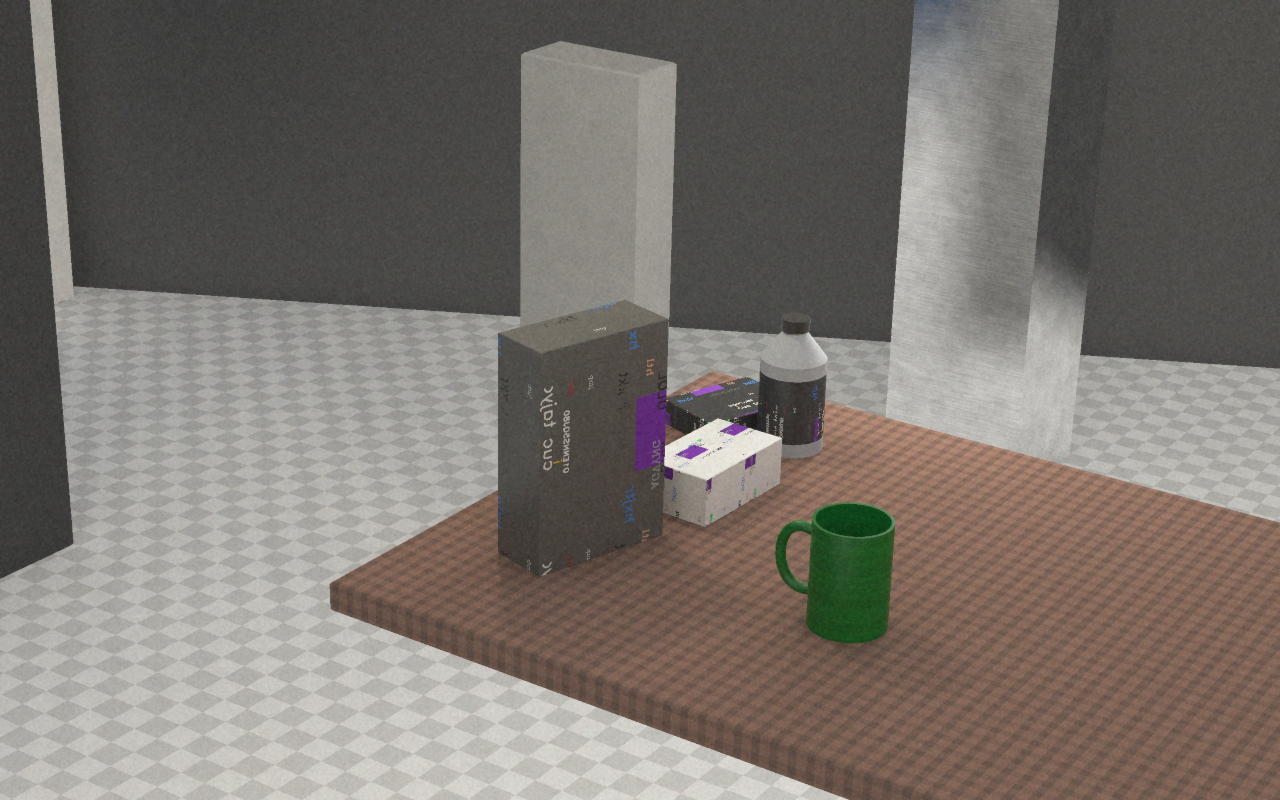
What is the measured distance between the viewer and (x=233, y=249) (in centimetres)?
529.7

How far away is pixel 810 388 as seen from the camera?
2.353 metres

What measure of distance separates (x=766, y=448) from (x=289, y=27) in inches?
120.85

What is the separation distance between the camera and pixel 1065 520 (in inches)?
88.76

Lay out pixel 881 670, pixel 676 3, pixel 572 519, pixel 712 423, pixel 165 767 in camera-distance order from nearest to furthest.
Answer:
pixel 881 670, pixel 572 519, pixel 712 423, pixel 165 767, pixel 676 3

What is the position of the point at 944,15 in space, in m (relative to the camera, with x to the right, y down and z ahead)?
(0.556, -0.703, 4.153)

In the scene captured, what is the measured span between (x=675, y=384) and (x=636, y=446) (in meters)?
2.765

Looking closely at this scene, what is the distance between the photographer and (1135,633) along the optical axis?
203.9cm

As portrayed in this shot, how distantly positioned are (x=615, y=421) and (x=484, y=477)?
2.345 metres

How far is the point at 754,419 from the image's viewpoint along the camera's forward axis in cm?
242.1

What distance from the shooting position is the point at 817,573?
6.570ft

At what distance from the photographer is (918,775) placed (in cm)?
181.1

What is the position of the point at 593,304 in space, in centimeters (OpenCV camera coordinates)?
(-7.5, -15.5, 368.9)

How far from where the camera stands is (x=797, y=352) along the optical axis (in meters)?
2.345

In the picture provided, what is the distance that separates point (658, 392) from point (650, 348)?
1.90 inches

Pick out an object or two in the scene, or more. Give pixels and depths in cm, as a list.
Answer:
- box [581,435]: 209.2 cm
- bottle [793,388]: 234.9 cm

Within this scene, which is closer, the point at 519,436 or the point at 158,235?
the point at 519,436

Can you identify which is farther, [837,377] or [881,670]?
[837,377]
